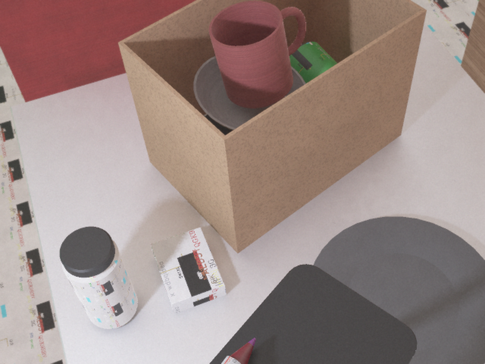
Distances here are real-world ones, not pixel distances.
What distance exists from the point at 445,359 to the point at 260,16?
1.467ft

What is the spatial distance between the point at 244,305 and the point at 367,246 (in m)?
0.17

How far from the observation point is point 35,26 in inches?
48.91

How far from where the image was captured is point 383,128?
2.907 feet

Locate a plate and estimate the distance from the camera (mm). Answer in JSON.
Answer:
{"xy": [416, 283], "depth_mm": 791}

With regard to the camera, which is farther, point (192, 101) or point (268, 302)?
point (192, 101)

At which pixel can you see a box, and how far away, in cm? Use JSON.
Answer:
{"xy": [188, 270], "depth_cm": 79.4}

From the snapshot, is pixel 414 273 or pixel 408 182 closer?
pixel 414 273

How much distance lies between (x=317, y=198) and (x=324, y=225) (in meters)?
0.04

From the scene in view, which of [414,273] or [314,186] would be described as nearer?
[414,273]

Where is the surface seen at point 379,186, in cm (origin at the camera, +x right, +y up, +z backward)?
(18.5, -0.6, -88.7)

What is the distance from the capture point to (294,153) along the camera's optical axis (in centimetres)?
77.0

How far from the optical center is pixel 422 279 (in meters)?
0.79

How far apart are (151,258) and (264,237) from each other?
14.6cm

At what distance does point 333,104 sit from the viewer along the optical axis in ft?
2.48

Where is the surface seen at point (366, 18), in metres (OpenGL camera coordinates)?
(0.161, 0.212, -0.853)

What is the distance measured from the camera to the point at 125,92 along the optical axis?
102.3cm

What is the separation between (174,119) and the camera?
74.7 centimetres

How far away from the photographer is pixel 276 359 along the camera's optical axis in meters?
0.51
